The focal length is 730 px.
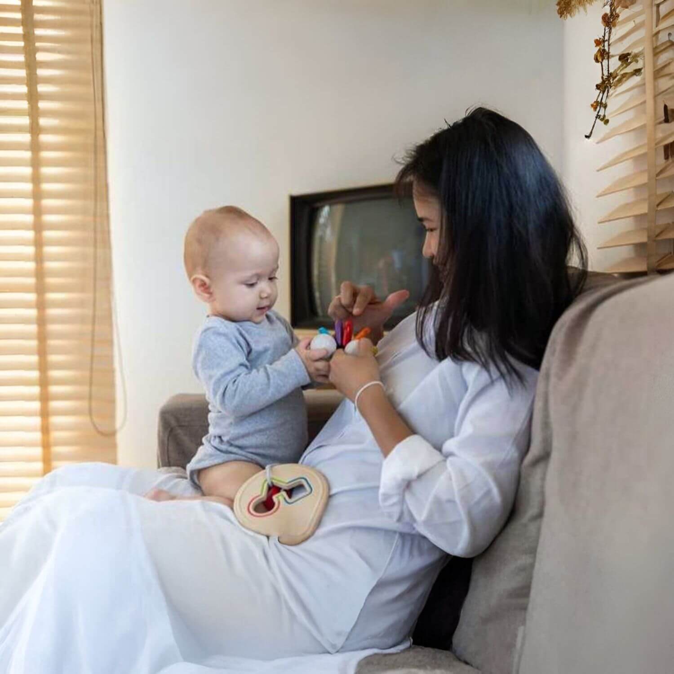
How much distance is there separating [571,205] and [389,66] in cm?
243

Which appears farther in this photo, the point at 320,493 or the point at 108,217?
the point at 108,217

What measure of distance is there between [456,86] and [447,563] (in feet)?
8.50

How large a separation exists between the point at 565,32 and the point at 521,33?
1526 millimetres

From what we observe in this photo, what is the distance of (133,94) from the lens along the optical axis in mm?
3273

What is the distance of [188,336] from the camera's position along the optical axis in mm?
3334

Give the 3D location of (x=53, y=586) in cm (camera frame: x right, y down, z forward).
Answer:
(-33, 29, 85)

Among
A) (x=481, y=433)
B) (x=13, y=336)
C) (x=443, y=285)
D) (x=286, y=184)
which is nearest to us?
(x=481, y=433)

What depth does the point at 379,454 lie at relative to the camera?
3.50 feet

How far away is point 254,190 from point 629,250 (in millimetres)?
2216

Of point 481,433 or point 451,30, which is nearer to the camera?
point 481,433

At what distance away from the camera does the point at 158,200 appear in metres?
3.30

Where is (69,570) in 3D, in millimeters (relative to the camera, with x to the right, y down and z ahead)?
(-317, 276, 868)

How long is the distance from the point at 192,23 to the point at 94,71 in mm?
609

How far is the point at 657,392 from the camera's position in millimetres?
667

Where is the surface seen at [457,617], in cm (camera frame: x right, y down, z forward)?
(17, 40, 106)

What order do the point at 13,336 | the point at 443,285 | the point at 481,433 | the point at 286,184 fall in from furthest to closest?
the point at 286,184
the point at 13,336
the point at 443,285
the point at 481,433

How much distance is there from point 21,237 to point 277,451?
197cm

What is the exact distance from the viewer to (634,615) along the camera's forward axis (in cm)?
62

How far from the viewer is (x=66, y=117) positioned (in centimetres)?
285

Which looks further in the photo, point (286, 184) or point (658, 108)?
point (286, 184)

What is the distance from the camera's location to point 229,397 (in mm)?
1217

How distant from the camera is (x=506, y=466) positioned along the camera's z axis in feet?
3.00
